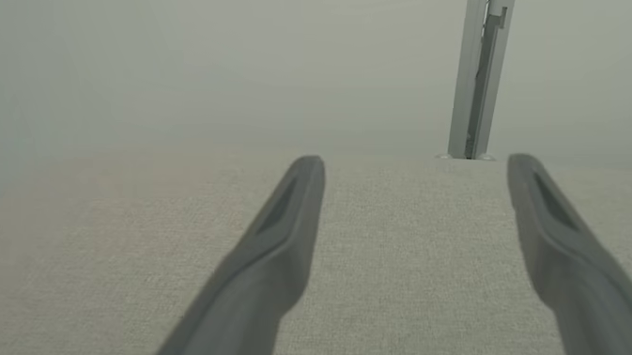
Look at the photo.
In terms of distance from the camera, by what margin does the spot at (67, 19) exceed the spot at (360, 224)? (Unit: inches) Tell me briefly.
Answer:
Close to 16.4 inches.
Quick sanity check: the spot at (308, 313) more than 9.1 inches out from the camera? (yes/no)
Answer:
Yes
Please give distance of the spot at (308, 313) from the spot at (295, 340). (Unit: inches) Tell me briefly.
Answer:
Approximately 0.8 inches.
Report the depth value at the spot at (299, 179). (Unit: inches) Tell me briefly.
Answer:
That's 4.0 inches.
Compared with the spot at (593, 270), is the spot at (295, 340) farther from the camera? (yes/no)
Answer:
Yes
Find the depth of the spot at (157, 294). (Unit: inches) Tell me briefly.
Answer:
12.5 inches from the camera.
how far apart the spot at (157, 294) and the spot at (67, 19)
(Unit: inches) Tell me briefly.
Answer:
Just about 25.0 inches.
